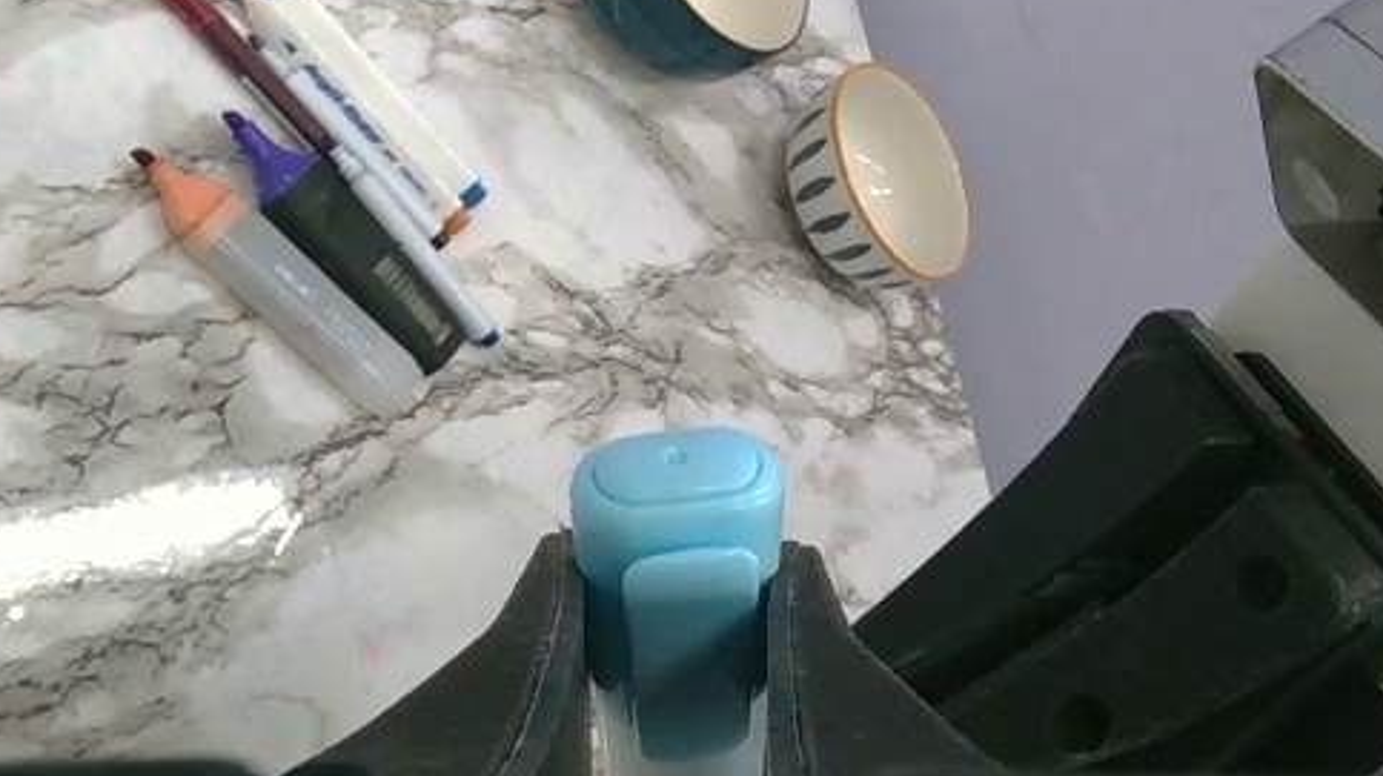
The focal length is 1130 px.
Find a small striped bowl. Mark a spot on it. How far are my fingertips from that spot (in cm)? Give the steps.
Where the fingertips would meet: pixel (692, 573), depth ≈ 14.9 cm
Small striped bowl: pixel (883, 170), depth ≈ 54.3 cm
Forward = object depth - fingertip depth = 54.3 - 14.9 = 39.4 cm
Right of the fingertips ≈ 7.5 cm
Down from the fingertips ≈ -14.5 cm
Straight-line distance = √(forward² + right² + down²) = √(39.4² + 7.5² + (-14.5)²) = 42.6 cm
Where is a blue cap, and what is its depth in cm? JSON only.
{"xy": [671, 491], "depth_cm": 12.3}
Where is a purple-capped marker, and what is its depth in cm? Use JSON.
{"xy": [347, 247], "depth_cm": 34.9}
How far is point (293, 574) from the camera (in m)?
0.327
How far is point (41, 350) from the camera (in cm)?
29.0
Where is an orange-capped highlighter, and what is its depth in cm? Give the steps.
Location: (276, 276)
Edge pixels: (135, 151), (405, 406)
Size in pixels = √((405 - 135)² + (406 - 151)²) = 371 px
Actual size ≈ 10.5 cm
Distance = focal length × actual size / size in pixels = 1130 × 10.5 / 371 = 32.0 cm
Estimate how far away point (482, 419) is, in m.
0.391
